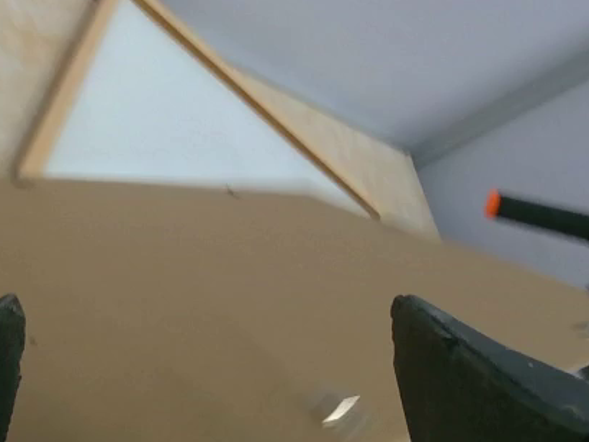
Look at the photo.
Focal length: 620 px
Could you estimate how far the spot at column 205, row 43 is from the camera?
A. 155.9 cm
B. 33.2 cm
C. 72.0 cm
C
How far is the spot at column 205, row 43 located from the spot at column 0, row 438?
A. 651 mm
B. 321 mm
A
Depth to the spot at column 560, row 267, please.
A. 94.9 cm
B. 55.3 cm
A
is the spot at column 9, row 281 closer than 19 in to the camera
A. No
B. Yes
B
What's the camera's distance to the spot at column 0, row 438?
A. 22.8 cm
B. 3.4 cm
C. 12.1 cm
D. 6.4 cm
C
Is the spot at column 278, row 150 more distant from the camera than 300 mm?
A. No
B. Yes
B
